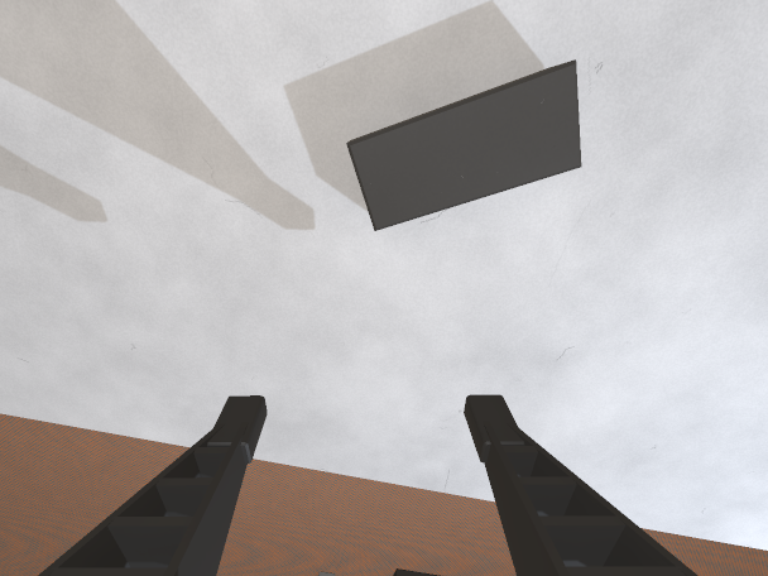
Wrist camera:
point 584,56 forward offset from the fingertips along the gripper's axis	4.8 cm.
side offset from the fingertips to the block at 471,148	Right: 2.9 cm.
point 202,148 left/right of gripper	Left.
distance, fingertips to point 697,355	14.4 cm.
